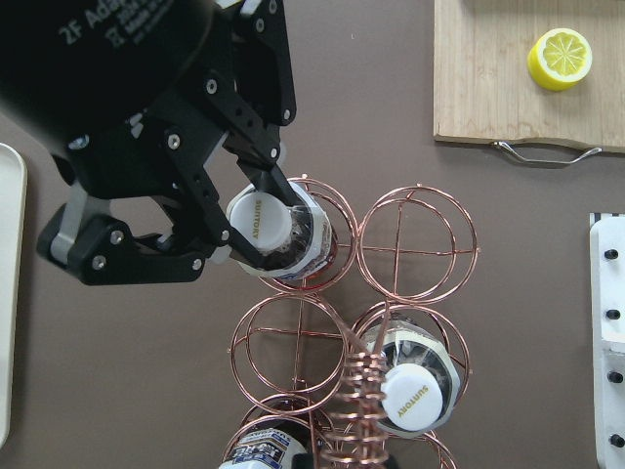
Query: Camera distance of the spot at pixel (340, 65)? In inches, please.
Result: It's about 19.2 inches away.
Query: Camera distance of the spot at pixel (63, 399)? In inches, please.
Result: It's about 17.0 inches away.
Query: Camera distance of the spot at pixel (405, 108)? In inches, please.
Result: It's about 19.1 inches away.
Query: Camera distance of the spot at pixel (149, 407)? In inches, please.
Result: It's about 17.1 inches away.
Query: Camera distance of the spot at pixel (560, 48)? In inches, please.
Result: It's about 18.2 inches away.
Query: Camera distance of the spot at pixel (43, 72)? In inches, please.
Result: It's about 4.6 inches away.
